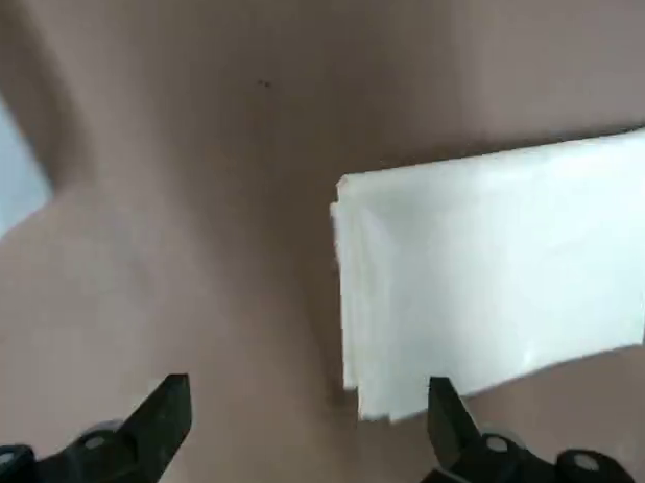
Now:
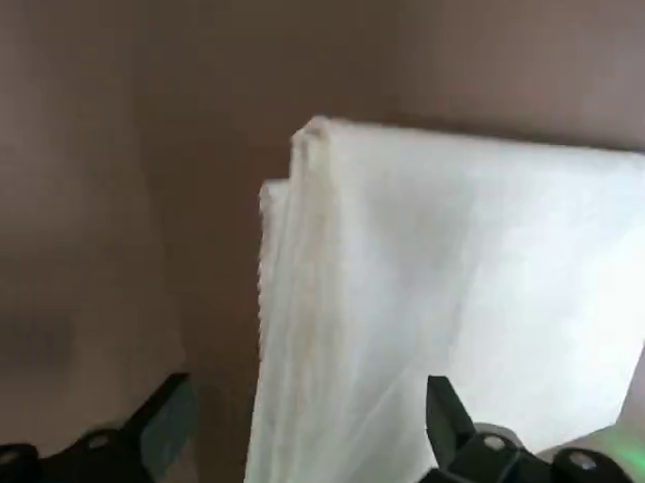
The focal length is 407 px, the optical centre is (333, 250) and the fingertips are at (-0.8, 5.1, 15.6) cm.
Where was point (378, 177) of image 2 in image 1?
[387, 202]
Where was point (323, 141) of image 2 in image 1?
[349, 188]
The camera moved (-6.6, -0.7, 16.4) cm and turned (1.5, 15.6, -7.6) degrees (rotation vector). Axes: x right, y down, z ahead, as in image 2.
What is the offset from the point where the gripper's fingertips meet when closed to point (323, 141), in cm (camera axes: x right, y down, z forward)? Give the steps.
Match in image 1: (349, 188)
Lens distortion: small
Corrected for the turn = (349, 188) rotated by (-1.5, -15.6, 7.6) degrees = (245, 193)
Disparity in x = 245 - 323 = -78 px
Pixels from centre = 245 - 333 = -88 px
Depth = (focal length * move right - pixels from centre * move ahead) / disparity = (407 * (-6.6) - (-88) * 16.4) / (-78) = (-2686.2 - (-1443.2)) / (-78) = -1243 / (-78) = 15.9 cm
Right of the camera = (x - centre x) * depth / focal length = (323 - 333) * 15.9 / 407 = -0.4 cm
Down from the camera = (y - centre y) * depth / focal length = (141 - 250) * 15.9 / 407 = -4.3 cm
Offset = (right, down, depth) - fingertips = (-0.4, -4.3, 15.9) - (-0.8, 5.1, 15.6) = (0.4, -9.4, 0.3) cm
If I closed now, would that point be between the fingertips? no
